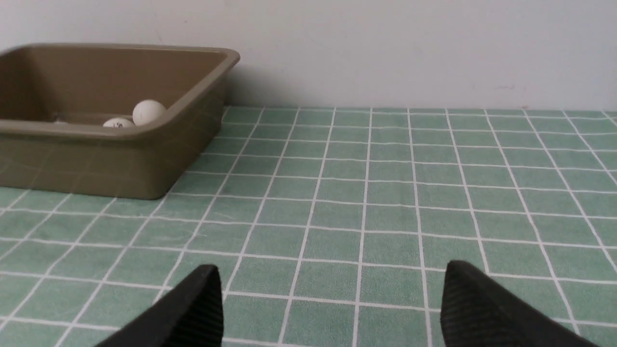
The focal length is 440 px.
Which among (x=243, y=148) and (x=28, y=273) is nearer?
(x=28, y=273)

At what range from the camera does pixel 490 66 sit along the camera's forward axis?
0.55 m

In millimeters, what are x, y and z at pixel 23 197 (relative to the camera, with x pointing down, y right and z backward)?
(15, -288, -430)

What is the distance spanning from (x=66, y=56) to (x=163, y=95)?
0.13 m

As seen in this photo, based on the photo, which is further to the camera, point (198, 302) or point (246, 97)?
point (246, 97)

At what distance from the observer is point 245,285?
328mm

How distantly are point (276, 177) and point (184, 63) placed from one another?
200mm

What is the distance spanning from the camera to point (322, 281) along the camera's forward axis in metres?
0.33

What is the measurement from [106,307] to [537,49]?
0.53m

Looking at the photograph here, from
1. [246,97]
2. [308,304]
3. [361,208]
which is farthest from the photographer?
[246,97]

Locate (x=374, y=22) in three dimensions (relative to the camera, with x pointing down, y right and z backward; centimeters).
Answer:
(-19.1, 6.8, -52.8)

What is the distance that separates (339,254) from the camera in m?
0.35

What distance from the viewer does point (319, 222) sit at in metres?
0.39

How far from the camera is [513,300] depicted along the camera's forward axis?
9.2 cm

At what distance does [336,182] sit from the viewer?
0.44 metres

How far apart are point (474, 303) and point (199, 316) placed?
6.1cm

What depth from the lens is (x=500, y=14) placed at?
50.8 centimetres

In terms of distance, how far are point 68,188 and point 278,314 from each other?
0.859 ft

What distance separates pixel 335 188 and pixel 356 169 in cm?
4.2

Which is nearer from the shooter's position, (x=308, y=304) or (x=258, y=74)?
(x=308, y=304)

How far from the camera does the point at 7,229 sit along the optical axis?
38.7 cm

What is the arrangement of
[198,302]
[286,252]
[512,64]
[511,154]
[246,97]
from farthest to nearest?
[246,97], [512,64], [511,154], [286,252], [198,302]

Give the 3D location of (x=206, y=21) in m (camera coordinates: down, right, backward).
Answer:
(-0.200, -0.139, -0.549)
